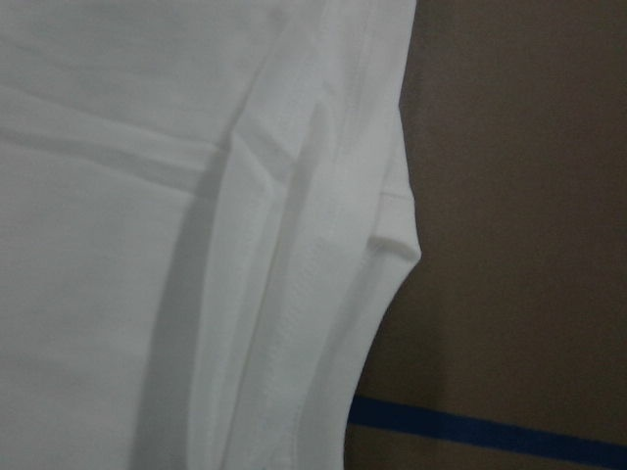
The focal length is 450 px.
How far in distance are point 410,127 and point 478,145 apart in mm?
33

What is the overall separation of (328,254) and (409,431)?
0.072 m

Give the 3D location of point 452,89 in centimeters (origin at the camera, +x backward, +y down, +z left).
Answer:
(-20.9, -6.6, -6.3)

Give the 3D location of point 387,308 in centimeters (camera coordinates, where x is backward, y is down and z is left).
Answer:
(-17.7, 2.9, -2.8)

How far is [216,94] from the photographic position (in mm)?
180

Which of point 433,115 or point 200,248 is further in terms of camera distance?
point 433,115

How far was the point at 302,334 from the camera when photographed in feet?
0.542

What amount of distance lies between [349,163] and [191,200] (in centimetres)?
6.5

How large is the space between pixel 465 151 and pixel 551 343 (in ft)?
0.295

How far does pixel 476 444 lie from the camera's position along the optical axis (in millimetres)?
173

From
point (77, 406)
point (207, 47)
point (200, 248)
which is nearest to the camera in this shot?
point (77, 406)

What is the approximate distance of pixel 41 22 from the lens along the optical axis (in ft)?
0.556

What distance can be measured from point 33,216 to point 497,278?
0.584ft

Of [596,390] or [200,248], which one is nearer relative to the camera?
[200,248]

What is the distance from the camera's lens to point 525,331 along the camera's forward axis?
189 millimetres

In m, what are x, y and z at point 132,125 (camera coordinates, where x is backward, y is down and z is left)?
(-0.169, -0.040, 0.068)

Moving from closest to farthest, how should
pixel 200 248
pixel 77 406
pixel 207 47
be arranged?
1. pixel 77 406
2. pixel 200 248
3. pixel 207 47

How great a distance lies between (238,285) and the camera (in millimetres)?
163

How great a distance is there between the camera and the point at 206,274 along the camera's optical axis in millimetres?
162

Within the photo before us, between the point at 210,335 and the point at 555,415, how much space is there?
5.59 inches

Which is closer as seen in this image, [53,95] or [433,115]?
[53,95]

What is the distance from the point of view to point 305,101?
7.46 inches

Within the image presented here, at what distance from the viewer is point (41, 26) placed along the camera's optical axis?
0.169 meters
